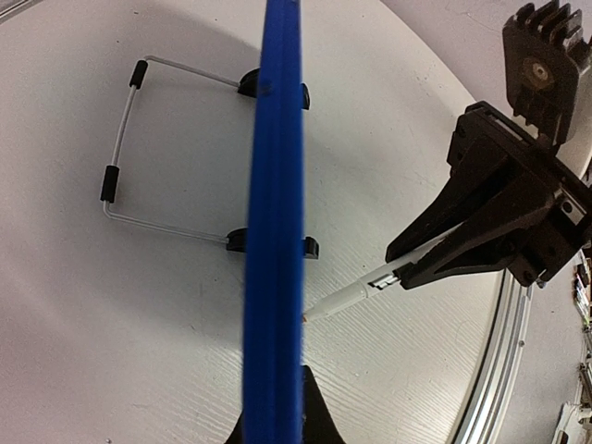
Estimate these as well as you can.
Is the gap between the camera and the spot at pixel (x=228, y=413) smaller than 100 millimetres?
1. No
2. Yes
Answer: 1
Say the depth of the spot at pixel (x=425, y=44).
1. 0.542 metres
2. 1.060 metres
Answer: 1
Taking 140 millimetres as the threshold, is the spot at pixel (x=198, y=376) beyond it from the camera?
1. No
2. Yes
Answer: 2
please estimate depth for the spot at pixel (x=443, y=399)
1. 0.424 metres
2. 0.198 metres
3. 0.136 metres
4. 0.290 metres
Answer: 4
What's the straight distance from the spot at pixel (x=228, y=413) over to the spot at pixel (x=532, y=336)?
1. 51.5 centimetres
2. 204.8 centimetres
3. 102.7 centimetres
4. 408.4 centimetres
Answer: 1
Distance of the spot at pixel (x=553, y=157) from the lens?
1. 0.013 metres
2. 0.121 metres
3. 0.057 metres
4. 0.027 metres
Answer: 2
